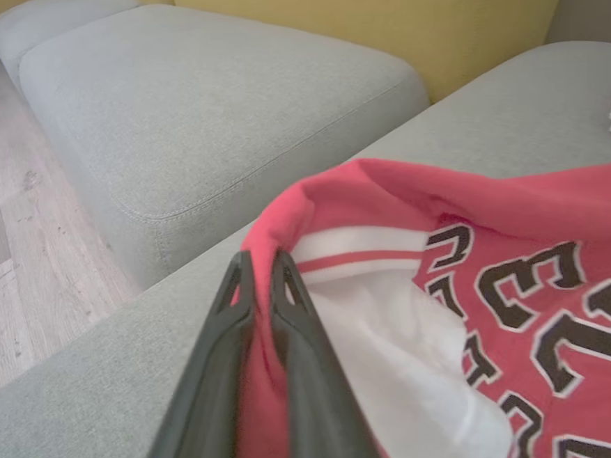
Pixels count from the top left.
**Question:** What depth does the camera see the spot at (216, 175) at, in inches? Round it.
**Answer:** The spot at (216, 175) sits about 17 inches away.

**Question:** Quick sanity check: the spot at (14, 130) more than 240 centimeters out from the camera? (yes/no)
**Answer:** No

